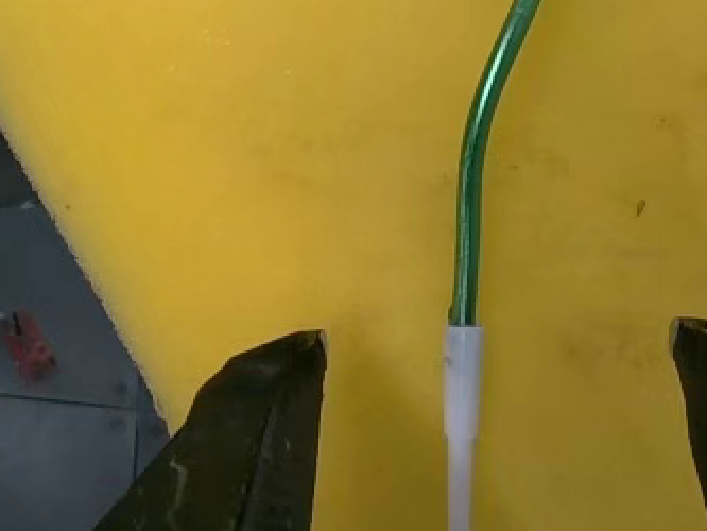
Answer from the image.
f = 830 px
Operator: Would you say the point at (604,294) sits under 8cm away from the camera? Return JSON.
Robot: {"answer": false}
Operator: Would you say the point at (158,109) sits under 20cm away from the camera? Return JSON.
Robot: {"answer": true}
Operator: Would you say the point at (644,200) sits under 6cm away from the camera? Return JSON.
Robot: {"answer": false}
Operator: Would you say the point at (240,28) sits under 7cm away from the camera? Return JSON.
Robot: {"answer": false}
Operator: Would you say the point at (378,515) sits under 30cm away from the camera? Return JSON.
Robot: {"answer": true}
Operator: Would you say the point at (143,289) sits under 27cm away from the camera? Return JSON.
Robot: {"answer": true}
